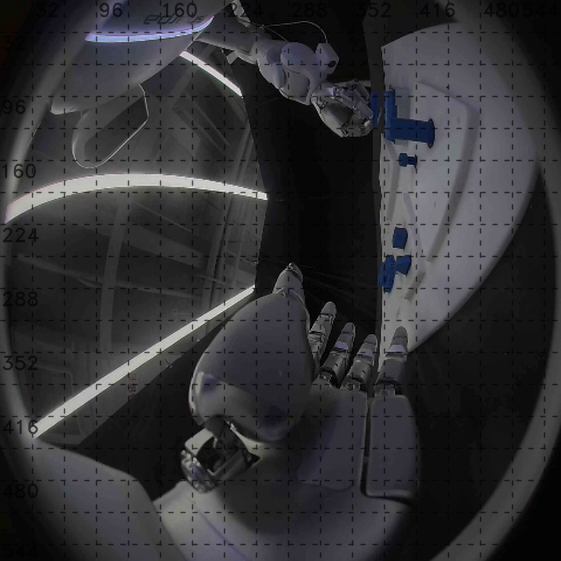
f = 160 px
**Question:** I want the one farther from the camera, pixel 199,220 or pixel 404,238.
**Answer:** Pixel 199,220

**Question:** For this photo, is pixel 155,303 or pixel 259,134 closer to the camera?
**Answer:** Pixel 259,134

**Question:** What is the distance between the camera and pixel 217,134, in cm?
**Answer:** Roughly 223 centimetres

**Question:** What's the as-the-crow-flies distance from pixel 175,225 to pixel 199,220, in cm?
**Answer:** Roughly 41 centimetres

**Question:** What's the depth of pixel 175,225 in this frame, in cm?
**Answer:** Roughly 198 centimetres

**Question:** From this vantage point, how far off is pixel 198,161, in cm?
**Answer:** Roughly 215 centimetres

